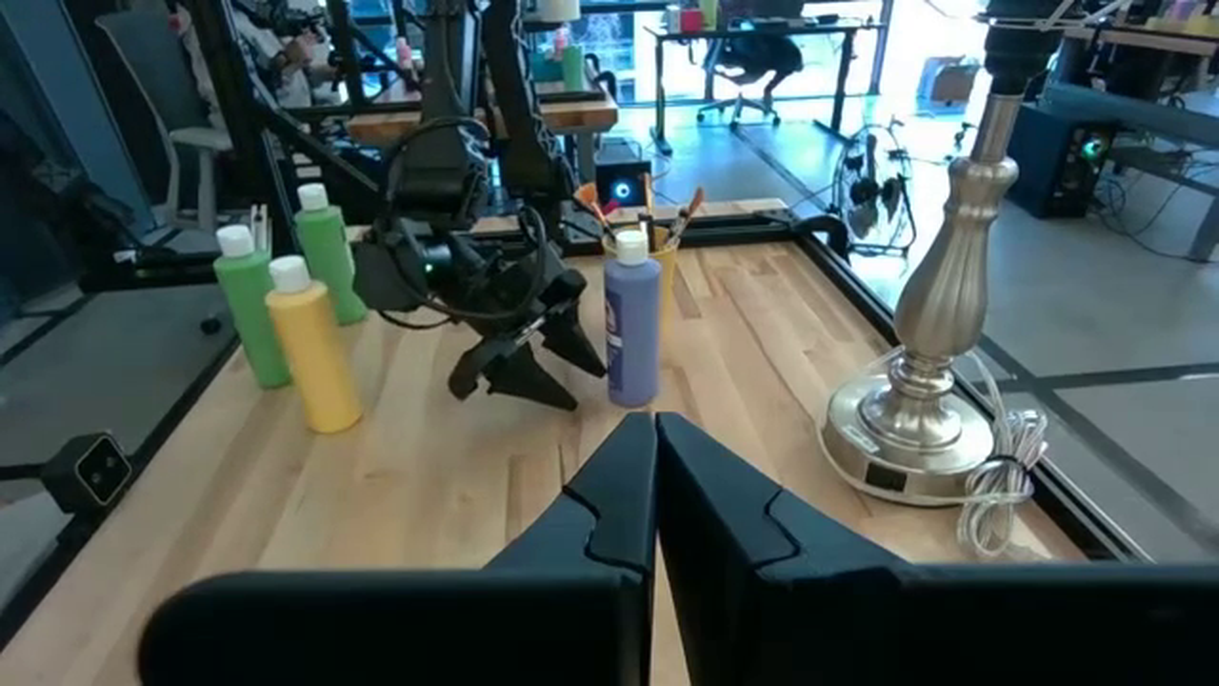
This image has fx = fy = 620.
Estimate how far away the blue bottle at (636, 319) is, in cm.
53.7
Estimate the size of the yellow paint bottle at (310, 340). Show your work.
Real size ≈ 16.2 cm
Endpoints: (283, 257), (340, 429)
Size in the image = √((340 - 283)² + (429 - 257)²) = 181 px
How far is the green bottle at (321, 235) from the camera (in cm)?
69.6
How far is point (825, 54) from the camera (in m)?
4.29
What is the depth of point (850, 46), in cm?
404.6
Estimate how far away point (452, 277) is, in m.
0.54
